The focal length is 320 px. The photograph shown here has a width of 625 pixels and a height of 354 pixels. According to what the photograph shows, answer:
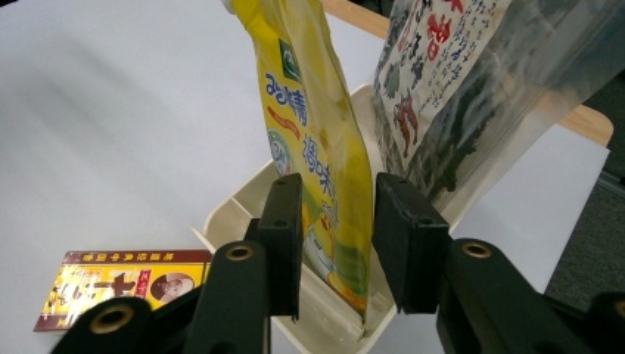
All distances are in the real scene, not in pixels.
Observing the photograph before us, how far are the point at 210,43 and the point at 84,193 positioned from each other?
25.2cm

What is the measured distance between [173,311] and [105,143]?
0.354 metres

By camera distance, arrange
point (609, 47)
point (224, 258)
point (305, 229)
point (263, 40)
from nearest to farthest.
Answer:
point (224, 258) < point (609, 47) < point (263, 40) < point (305, 229)

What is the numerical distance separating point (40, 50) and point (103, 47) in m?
0.084

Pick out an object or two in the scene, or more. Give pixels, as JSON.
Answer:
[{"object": "clear bag", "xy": [456, 89]}]

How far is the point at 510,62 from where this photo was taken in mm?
128

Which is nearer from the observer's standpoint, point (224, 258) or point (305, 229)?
point (224, 258)

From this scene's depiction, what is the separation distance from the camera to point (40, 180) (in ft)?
1.061

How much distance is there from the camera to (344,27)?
459mm

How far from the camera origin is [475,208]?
0.303m

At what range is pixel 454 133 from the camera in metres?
0.160

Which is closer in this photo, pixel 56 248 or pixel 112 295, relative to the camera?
pixel 112 295

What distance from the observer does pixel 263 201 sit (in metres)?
0.284

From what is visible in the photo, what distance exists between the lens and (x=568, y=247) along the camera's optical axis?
38.41 inches

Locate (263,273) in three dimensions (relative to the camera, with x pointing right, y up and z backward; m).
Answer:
(-0.010, -0.019, -0.062)

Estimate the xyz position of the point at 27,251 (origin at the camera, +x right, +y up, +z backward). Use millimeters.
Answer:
(-254, -67, -284)

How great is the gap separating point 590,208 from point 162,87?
1295mm

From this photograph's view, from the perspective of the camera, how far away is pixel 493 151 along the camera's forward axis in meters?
0.140
